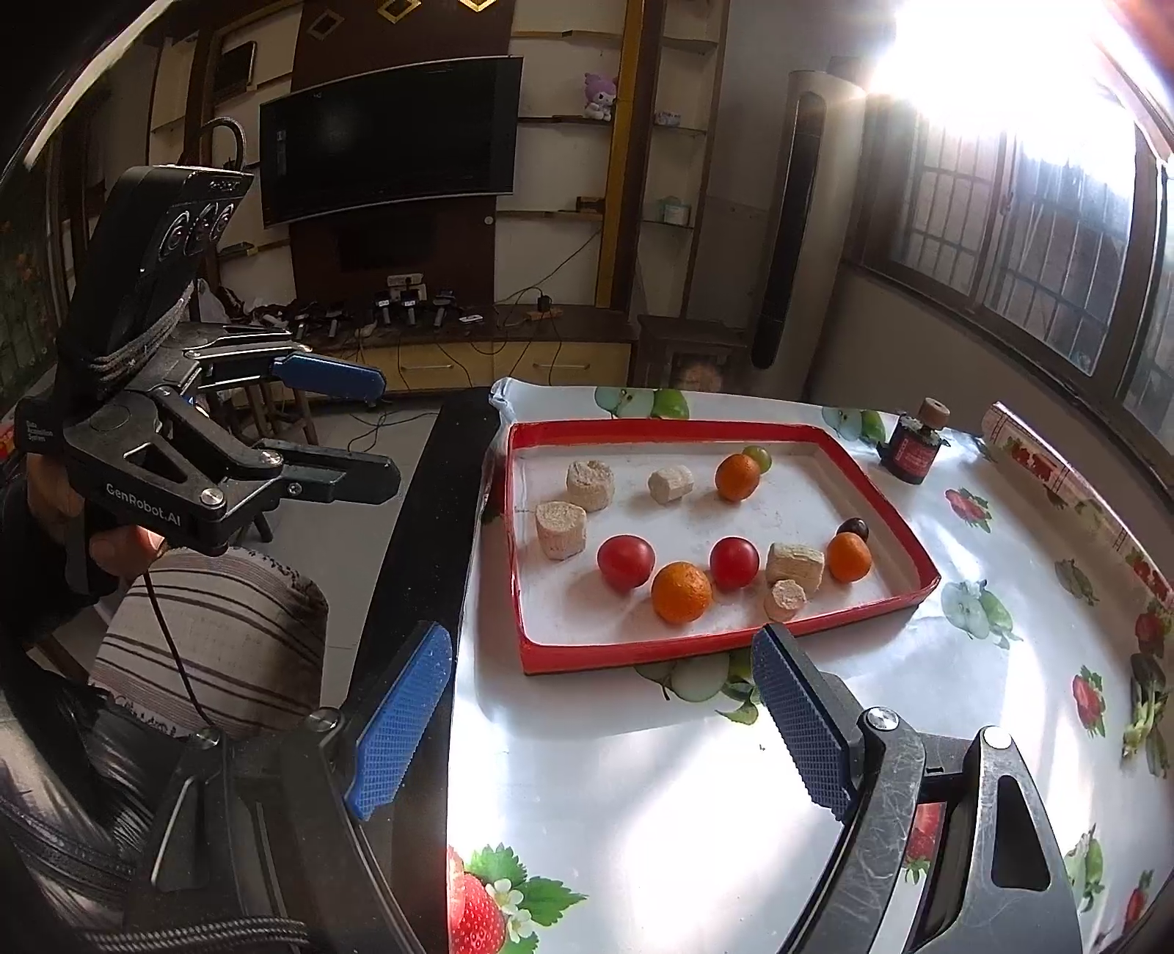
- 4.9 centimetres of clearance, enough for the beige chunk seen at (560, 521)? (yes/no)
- yes
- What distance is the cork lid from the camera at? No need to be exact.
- approximately 36 centimetres
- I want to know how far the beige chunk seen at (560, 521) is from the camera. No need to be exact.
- approximately 27 centimetres
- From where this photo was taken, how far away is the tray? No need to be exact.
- approximately 25 centimetres
